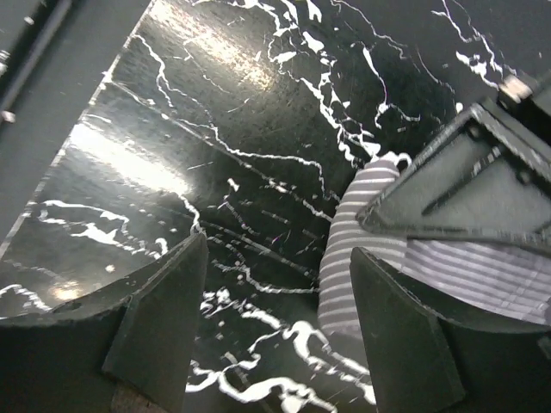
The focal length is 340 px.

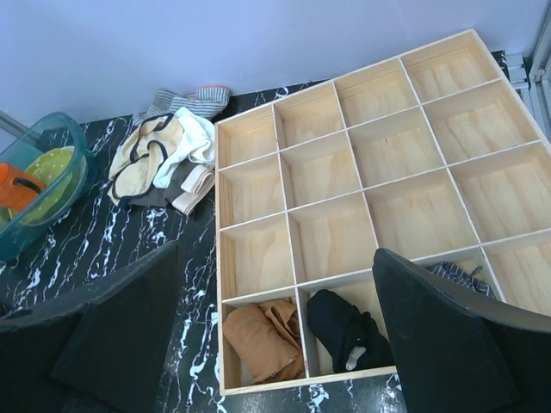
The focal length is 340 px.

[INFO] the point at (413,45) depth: 55.1 cm
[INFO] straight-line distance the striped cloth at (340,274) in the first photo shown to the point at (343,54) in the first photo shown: 13.6 cm
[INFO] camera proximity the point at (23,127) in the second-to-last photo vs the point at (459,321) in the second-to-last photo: the point at (459,321) in the second-to-last photo
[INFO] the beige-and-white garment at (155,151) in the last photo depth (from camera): 65.8 cm
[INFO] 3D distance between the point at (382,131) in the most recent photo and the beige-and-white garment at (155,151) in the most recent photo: 42.5 cm
